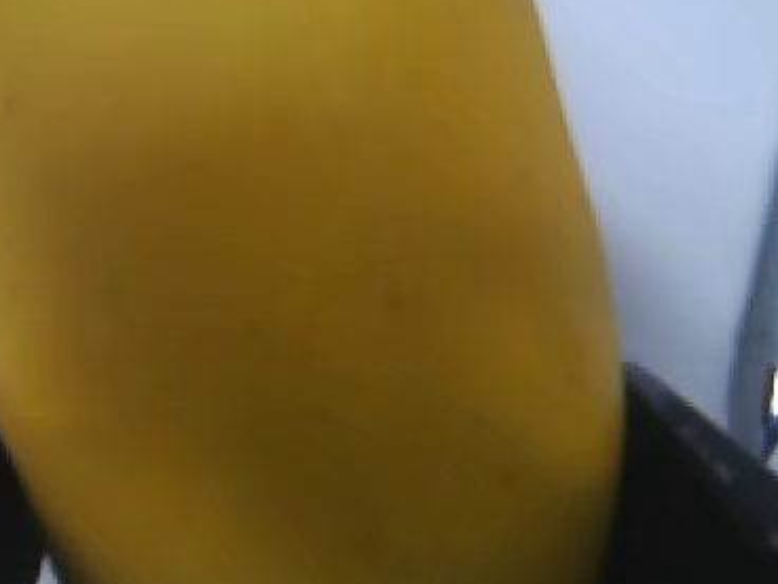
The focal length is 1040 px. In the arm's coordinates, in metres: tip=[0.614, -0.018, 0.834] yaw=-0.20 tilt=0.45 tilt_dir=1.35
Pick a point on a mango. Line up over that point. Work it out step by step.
Mango: pixel (248, 214)
Where the gripper would land: (307, 427)
Offset right in the picture ≈ -0.006 m
Offset up in the picture ≈ 0.023 m
Picture right, in the arm's axes = (cos(yaw), sin(yaw)) = (cos(-0.20), sin(-0.20)) = (0.980, -0.199)
Picture up, in the arm's axes = (-sin(yaw), cos(yaw)) = (0.199, 0.980)
Move = offset right × picture right + offset up × picture up = -0.006 × (0.980, -0.199) + 0.023 × (0.199, 0.980) = (-0.001, 0.024) m
Goal = tip + move = (0.614, -0.018) + (-0.001, 0.024) = (0.613, 0.006) m
Length of the move = √((-0.001)² + 0.024²) = 0.024 m
Lined up before moving (within 0.02 m)? 0.024 ≥ 0.02, so no
